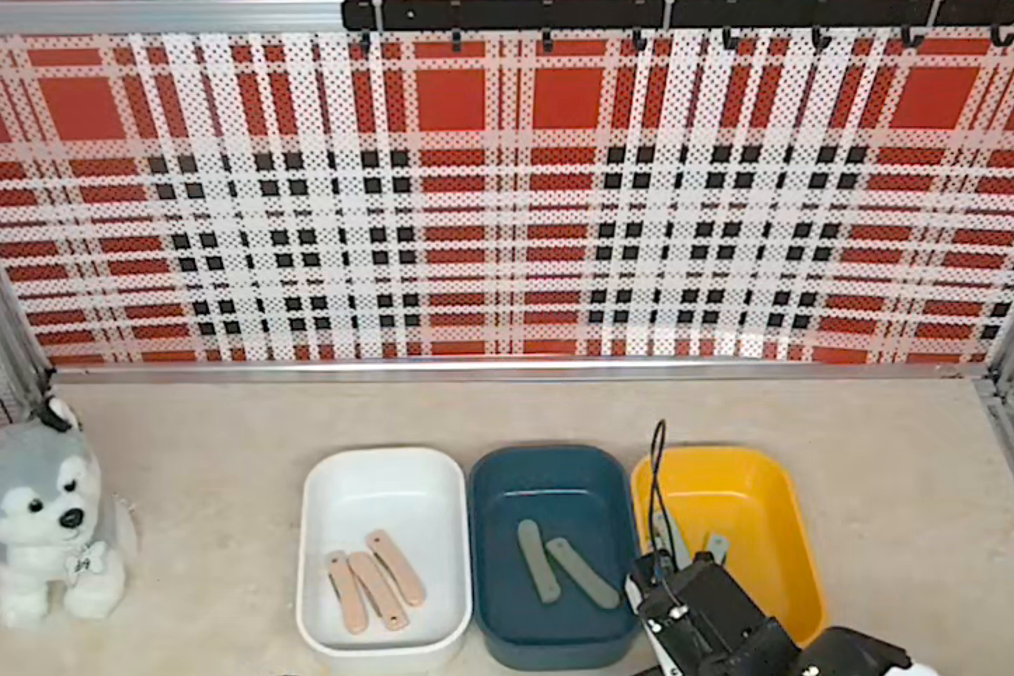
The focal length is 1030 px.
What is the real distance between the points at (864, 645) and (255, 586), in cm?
63.3
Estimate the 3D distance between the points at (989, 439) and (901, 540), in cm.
20.2
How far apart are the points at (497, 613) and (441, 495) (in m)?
0.145
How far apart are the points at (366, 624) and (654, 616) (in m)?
0.417
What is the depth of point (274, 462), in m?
1.162
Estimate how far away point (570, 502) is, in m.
1.091
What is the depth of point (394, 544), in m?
1.079
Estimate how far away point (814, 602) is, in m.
0.957
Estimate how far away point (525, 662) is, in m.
0.984
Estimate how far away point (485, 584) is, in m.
1.036
